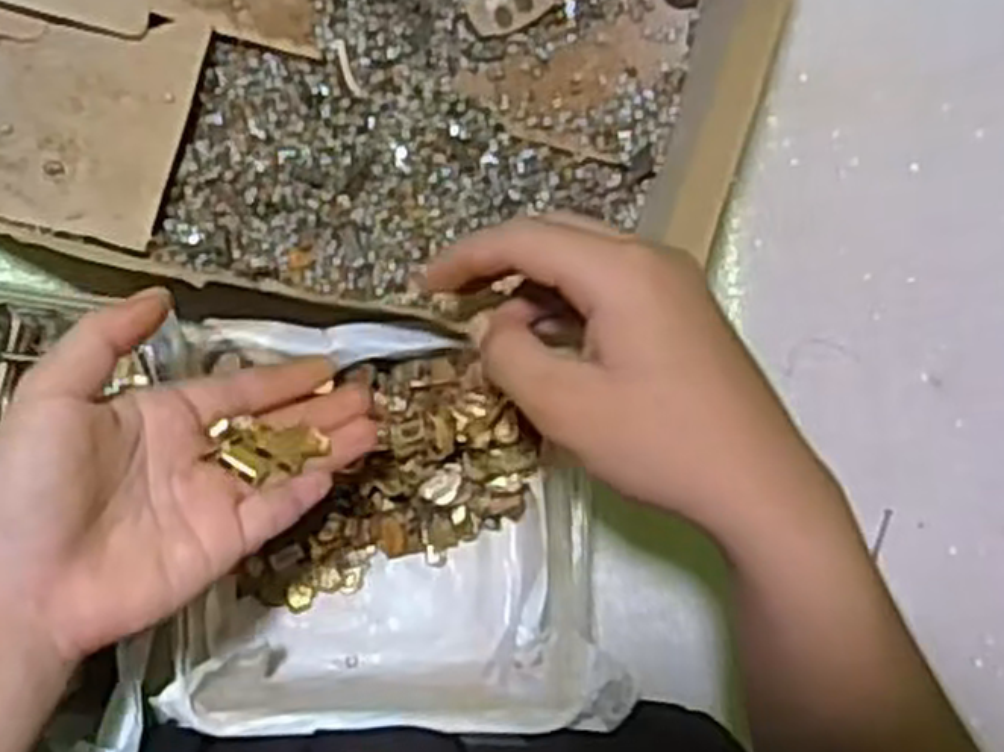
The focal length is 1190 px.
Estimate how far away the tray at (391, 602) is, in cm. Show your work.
Edge pixels: (157, 693), (632, 690)
Real size: about 20.2 cm
Size in pixels = sqrt((632 - 157)^2 + (693 - 690)^2) = 475 px
Distance from the camera = focal length * real size / size in pixels = 1190 * 20.2 / 475 = 50.6 cm
